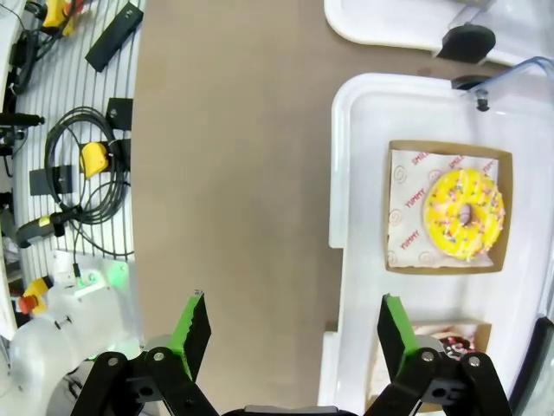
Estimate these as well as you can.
What distance separates the spot at pixel column 294, row 322 from the camera? Measure in mm. 362
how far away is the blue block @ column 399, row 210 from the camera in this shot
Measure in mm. Not in view
Determine whether the spot at pixel column 375, row 296 is positioned at a distance of less than 100mm from the camera. Return a boolean. False
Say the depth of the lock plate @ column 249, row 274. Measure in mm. Not visible
